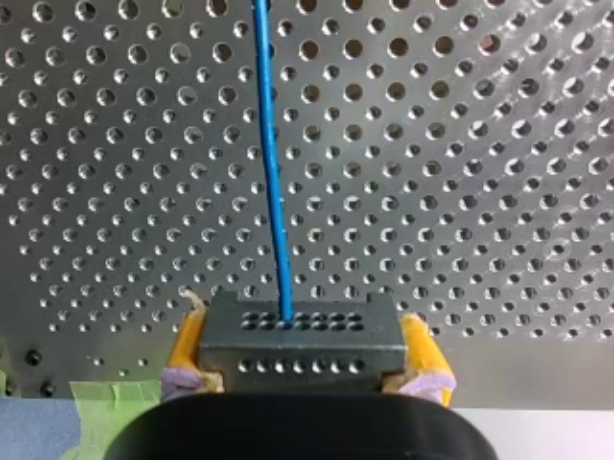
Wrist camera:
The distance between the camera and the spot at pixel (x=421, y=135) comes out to 28.5 cm.
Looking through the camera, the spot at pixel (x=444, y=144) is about 28.8 cm away.
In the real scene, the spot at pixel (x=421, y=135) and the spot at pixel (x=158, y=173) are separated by 13.7 cm, point to point.
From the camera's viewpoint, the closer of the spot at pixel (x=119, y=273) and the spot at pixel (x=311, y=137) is the spot at pixel (x=311, y=137).
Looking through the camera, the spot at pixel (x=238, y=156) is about 29.6 cm away.
